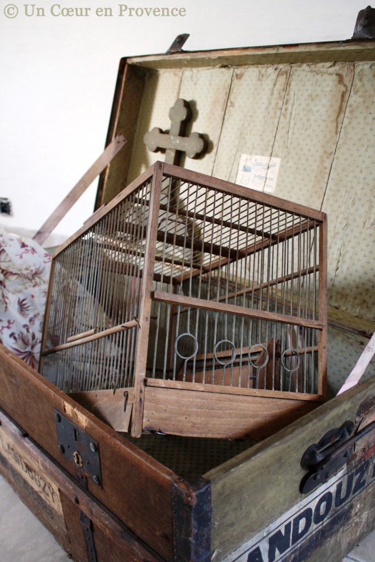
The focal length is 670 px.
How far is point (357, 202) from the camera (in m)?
1.08
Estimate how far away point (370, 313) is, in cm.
105.3
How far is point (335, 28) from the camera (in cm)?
109.3
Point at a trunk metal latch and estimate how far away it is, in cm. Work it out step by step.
Position in the image: (78, 450)
Opposite edges: (54, 409), (100, 487)
Span in pixels = √((100 - 54)² + (487 - 409)²) = 91 px
Actual span ≈ 10.9 cm
Depth = focal length · actual span / span in pixels = 670 · 10.9 / 91 = 80.3 cm
